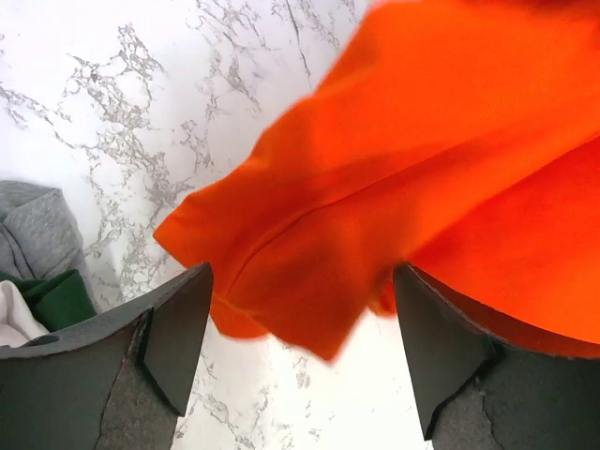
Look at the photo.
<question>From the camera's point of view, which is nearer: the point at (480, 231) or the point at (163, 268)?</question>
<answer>The point at (480, 231).</answer>
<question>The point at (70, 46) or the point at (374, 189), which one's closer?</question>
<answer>The point at (374, 189).</answer>
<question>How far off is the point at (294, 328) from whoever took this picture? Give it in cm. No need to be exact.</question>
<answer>17 centimetres.</answer>
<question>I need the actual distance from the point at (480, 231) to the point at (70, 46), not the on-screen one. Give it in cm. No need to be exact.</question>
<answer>32 centimetres.</answer>
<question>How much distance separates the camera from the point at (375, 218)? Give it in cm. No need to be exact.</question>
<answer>15 centimetres.</answer>
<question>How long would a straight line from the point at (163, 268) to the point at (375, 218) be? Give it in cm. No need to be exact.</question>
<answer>18 centimetres.</answer>
